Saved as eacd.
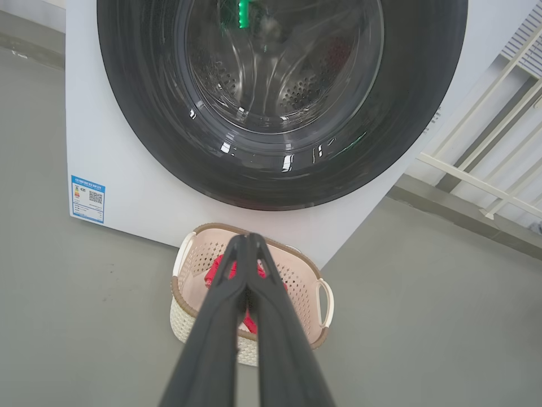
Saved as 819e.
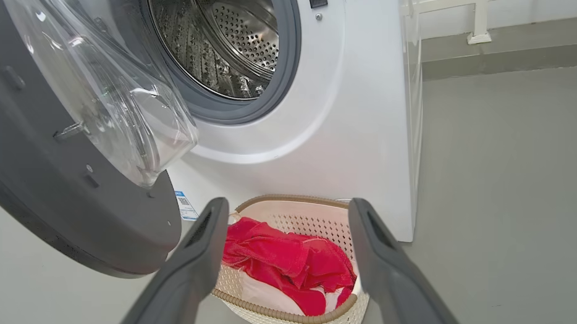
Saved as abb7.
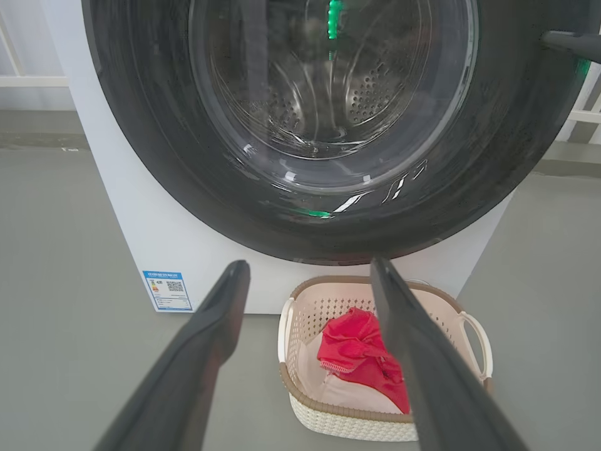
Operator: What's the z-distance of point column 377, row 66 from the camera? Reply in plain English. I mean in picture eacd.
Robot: Roughly 38.6 centimeters.
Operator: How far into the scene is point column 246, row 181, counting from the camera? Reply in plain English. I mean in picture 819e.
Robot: I'd estimate 60.8 centimeters.
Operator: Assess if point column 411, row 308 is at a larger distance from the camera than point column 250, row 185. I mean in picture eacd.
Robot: Yep
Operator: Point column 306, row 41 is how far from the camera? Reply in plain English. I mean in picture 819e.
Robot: Somewhere near 40.9 centimeters.
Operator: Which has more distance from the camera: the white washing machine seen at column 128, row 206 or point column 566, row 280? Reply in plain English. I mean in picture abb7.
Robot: Point column 566, row 280 is more distant.
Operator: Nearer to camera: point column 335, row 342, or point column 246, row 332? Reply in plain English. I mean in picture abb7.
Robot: Point column 335, row 342.
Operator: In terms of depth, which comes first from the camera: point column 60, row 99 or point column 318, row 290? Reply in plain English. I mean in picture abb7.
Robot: Point column 318, row 290 is the nearer one.
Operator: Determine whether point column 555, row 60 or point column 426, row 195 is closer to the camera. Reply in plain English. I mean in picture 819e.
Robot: Looks like point column 426, row 195.
